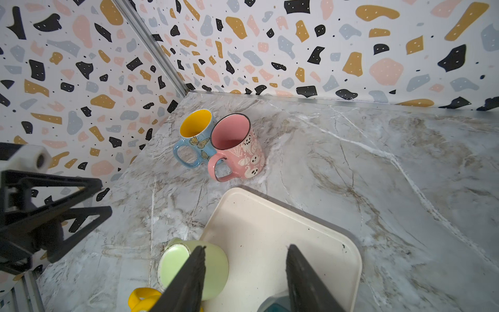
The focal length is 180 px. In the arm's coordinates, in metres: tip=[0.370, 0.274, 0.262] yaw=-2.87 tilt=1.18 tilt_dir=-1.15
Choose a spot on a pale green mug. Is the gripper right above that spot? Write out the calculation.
Pale green mug: at (179, 249)
Going straight down, the gripper lands at: (298, 287)
Gap right in the image ≈ -0.150 m
Gap up in the image ≈ 0.042 m
Image right, in the arm's axes = (cos(yaw), sin(yaw)) = (cos(-2.87), sin(-2.87)) = (-0.963, -0.268)
Image up, in the arm's axes = (-sin(yaw), cos(yaw)) = (0.268, -0.963)
Move = gap right · image right + gap up · image up = -0.150 · (-0.963, -0.268) + 0.042 · (0.268, -0.963) = (0.156, 0.000) m
New position = tip + move = (0.370, 0.274) + (0.156, 0.000) = (0.526, 0.274) m
Length of the move = √(0.156² + 0.000²) = 0.156 m
Lined up (within 0.02 m)? 0.156 ≥ 0.02, so no
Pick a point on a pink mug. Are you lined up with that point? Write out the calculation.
Pink mug: at (240, 157)
Going straight down, the gripper lands at: (298, 287)
Gap right in the image ≈ -0.063 m
Gap up in the image ≈ 0.191 m
Image right, in the arm's axes = (cos(yaw), sin(yaw)) = (cos(-2.87), sin(-2.87)) = (-0.963, -0.268)
Image up, in the arm's axes = (-sin(yaw), cos(yaw)) = (0.268, -0.963)
Move = gap right · image right + gap up · image up = -0.063 · (-0.963, -0.268) + 0.191 · (0.268, -0.963) = (0.112, -0.167) m
New position = tip + move = (0.370, 0.274) + (0.112, -0.167) = (0.482, 0.107) m
Length of the move = √(0.112² + (-0.167)²) = 0.201 m
Lined up (within 0.02 m)? 0.201 ≥ 0.02, so no
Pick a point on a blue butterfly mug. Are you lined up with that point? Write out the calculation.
Blue butterfly mug: at (198, 125)
Going straight down, the gripper lands at: (298, 287)
Gap right in the image ≈ -0.174 m
Gap up in the image ≈ 0.314 m
Image right, in the arm's axes = (cos(yaw), sin(yaw)) = (cos(-2.87), sin(-2.87)) = (-0.963, -0.268)
Image up, in the arm's axes = (-sin(yaw), cos(yaw)) = (0.268, -0.963)
Move = gap right · image right + gap up · image up = -0.174 · (-0.963, -0.268) + 0.314 · (0.268, -0.963) = (0.252, -0.256) m
New position = tip + move = (0.370, 0.274) + (0.252, -0.256) = (0.622, 0.018) m
Length of the move = √(0.252² + (-0.256)²) = 0.359 m
Lined up (within 0.02 m)? 0.359 ≥ 0.02, so no
